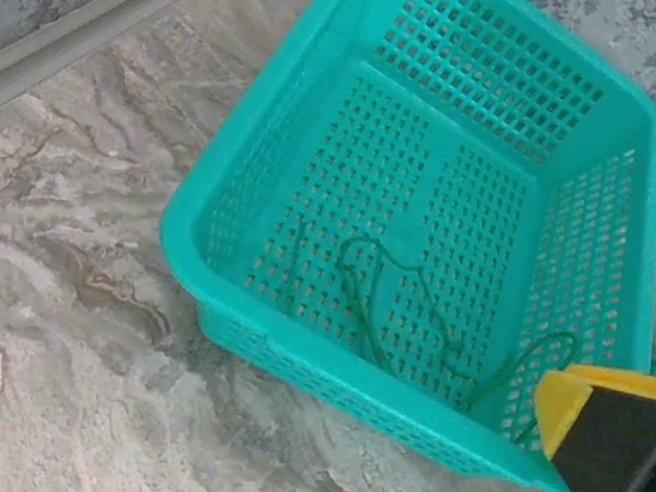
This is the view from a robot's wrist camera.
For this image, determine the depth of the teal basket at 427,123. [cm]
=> 54.2cm
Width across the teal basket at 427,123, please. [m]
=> 0.261m
